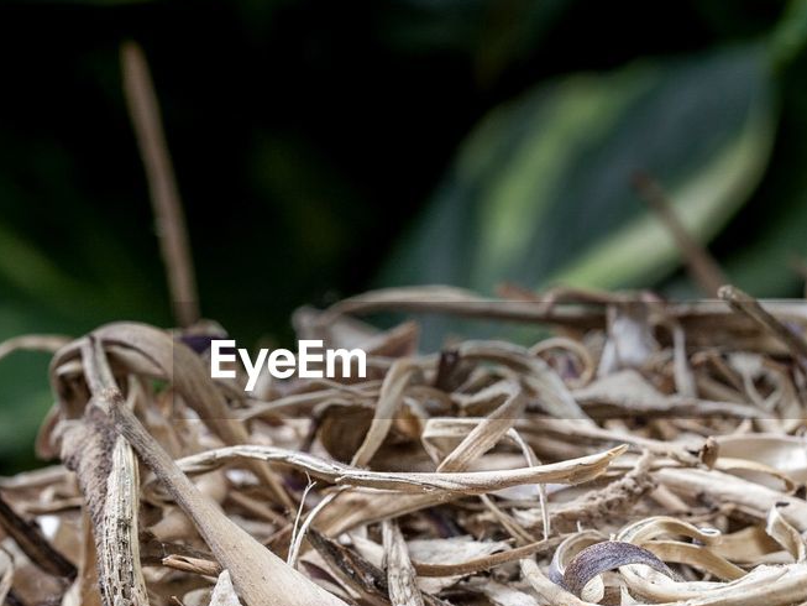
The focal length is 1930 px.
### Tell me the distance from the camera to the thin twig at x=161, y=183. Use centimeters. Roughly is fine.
39 centimetres

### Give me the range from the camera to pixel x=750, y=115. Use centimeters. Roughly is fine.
58 centimetres

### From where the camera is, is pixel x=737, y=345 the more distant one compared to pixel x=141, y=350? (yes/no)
yes

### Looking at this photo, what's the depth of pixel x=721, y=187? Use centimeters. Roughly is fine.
56 centimetres

